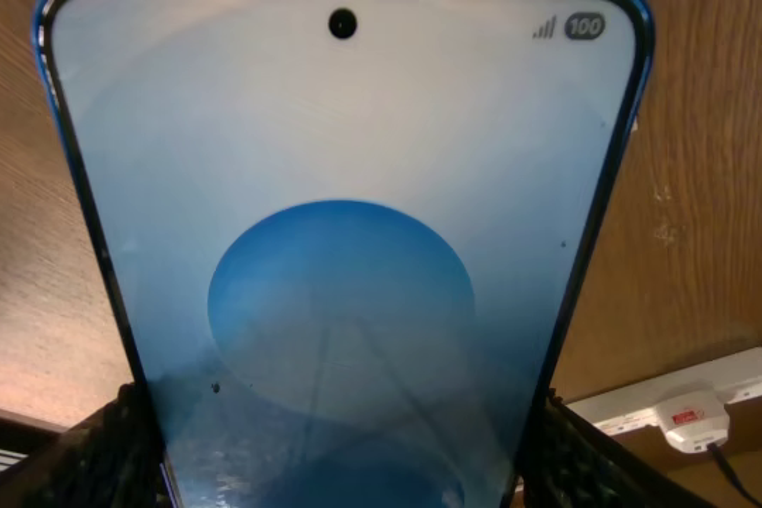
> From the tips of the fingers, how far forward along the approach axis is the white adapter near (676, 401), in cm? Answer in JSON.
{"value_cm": 22.9}
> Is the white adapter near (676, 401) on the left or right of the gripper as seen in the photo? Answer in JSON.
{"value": "right"}
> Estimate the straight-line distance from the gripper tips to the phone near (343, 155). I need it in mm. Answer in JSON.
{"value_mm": 58}
